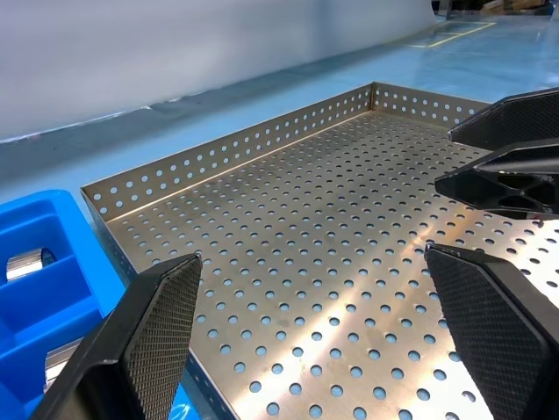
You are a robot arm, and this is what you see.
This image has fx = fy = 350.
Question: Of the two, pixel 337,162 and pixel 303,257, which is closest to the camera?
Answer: Pixel 303,257

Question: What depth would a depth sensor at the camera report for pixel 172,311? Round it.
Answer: 8 centimeters

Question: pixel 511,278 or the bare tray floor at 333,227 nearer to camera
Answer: Pixel 511,278

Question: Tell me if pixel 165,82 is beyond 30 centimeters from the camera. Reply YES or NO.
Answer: YES

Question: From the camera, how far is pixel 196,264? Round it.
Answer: 10 centimeters

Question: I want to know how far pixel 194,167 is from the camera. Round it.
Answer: 36 centimeters

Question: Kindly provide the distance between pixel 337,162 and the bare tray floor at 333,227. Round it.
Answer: 11 centimeters

